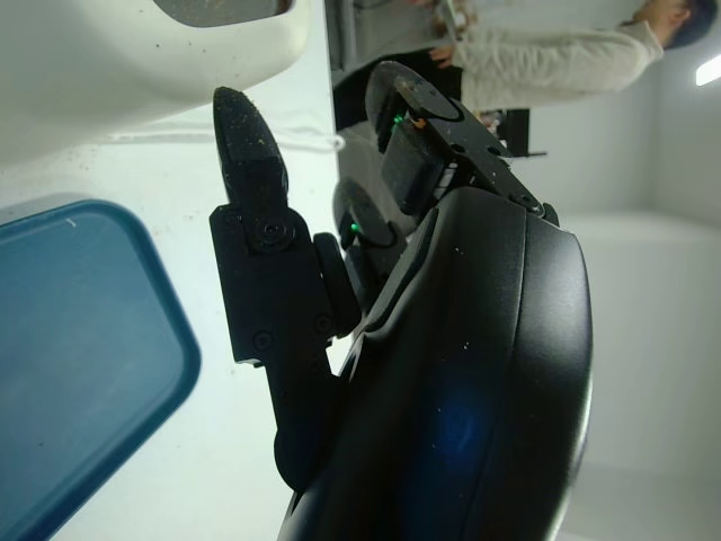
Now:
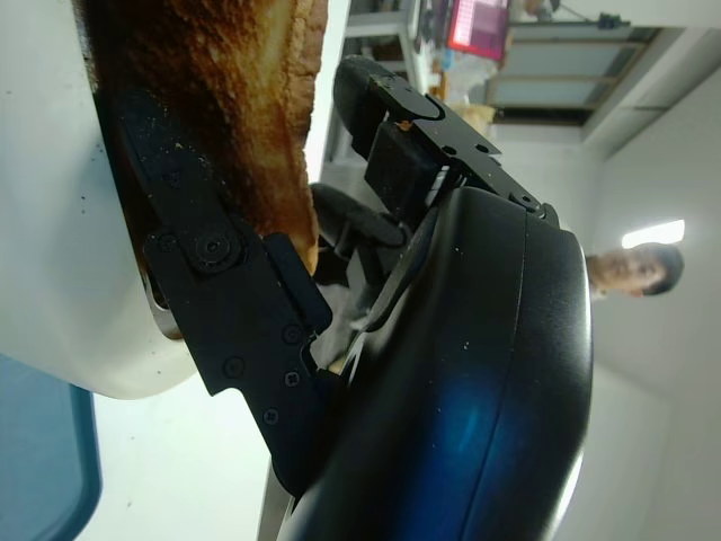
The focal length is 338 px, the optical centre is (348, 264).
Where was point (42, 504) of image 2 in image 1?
[148, 367]
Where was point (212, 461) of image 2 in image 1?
hidden
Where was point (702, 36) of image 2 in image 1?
out of view
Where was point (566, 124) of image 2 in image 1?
out of view
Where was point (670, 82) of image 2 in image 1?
out of view
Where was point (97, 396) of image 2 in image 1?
[168, 270]
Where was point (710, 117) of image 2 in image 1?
out of view
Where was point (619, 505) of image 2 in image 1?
[716, 357]
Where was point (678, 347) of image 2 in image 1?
out of view
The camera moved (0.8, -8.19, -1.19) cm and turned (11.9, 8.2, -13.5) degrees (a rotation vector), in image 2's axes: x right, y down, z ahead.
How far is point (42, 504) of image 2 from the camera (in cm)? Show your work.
Match in image 1: (148, 367)
Lens distortion: too large to triangulate
Depth by eye: about 22.4 cm
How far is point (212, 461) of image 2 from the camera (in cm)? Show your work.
Match in image 1: hidden, so can't triangulate
Depth by eye: about 41.9 cm
